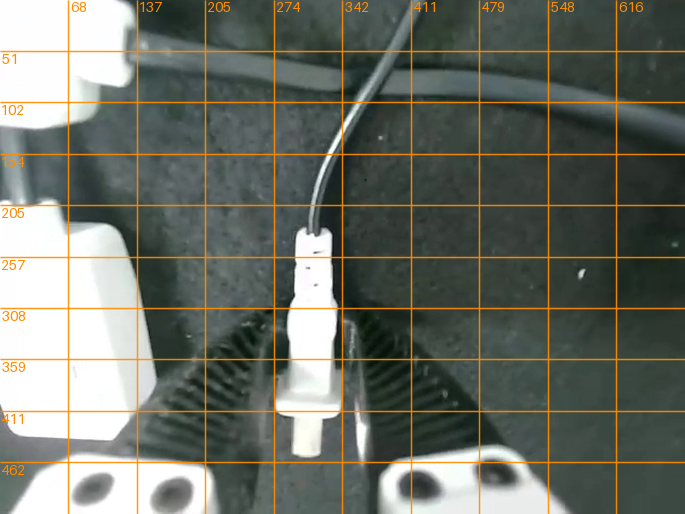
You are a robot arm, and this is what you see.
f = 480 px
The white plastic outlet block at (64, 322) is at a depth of 10.0 centimeters.
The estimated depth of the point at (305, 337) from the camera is 10.7 centimeters.
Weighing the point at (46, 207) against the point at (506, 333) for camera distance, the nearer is the point at (46, 207).
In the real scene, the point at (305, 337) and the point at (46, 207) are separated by 5.8 centimeters, point to point.
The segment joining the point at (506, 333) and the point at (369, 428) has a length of 4.8 centimeters.
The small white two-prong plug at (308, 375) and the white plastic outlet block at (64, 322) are 5.2 centimeters apart.
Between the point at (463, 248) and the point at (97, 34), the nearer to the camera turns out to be the point at (97, 34).
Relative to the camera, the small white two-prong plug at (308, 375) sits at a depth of 10.9 centimeters.
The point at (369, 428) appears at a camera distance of 8.9 centimeters.
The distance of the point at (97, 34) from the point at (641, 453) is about 16.2 centimeters.
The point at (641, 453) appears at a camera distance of 13.5 centimeters.
